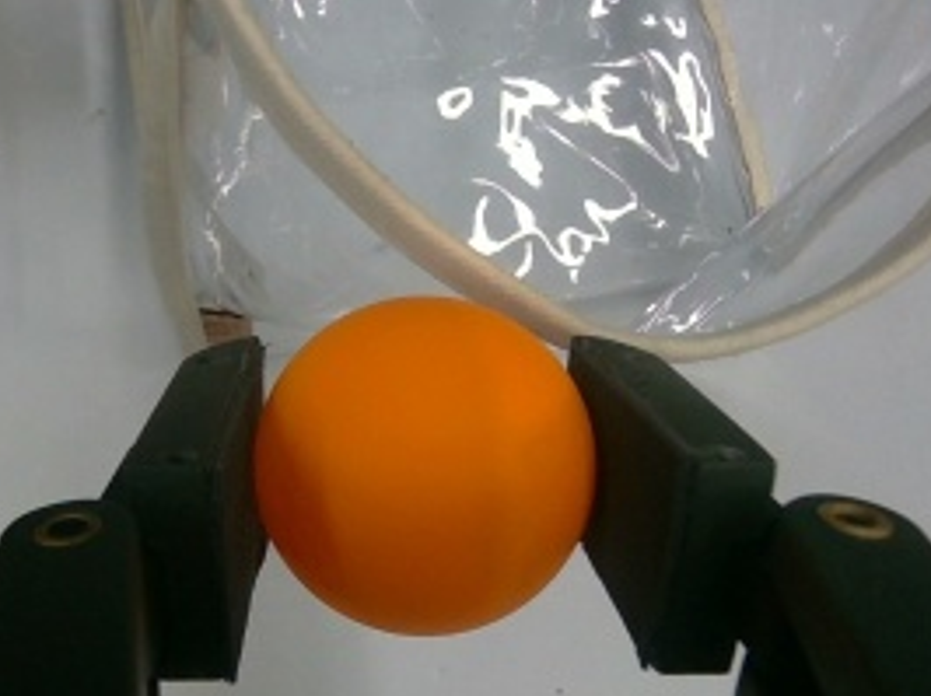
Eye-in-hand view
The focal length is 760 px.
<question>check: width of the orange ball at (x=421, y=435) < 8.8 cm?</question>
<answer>Yes</answer>
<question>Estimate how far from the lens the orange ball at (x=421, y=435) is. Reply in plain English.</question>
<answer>Judging by eye, the orange ball at (x=421, y=435) is 8.8 cm from the camera.</answer>
